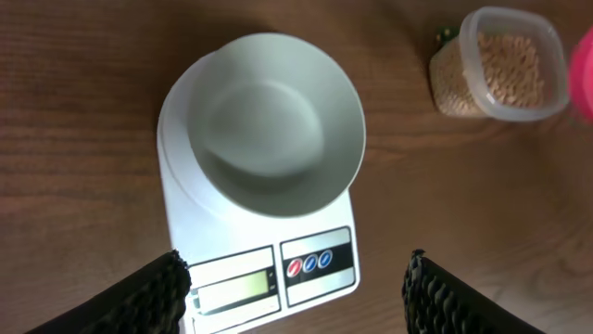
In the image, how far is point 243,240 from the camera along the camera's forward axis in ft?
0.759

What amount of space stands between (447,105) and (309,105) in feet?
0.625

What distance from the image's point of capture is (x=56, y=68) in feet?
0.709

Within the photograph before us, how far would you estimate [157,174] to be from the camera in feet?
0.766

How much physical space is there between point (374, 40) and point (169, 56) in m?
0.219

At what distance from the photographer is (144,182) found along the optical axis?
0.229 metres

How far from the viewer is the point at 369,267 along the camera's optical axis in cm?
29.8

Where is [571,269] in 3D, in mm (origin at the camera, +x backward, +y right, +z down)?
(-428, 391, 146)

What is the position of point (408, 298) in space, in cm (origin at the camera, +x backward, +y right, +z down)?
(-9.5, 3.5, 4.2)

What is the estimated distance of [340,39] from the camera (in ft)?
1.048

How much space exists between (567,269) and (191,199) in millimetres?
520

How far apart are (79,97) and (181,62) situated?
0.080 m

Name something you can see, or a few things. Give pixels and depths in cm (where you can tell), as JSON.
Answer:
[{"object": "clear tub", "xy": [463, 93]}, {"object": "beans", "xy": [509, 63], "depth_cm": 35.1}]

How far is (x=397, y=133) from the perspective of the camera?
333 mm

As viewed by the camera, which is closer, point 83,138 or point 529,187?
point 83,138

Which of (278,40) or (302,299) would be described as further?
(302,299)

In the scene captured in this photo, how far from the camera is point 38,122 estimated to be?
208 mm

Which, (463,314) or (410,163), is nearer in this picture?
(463,314)
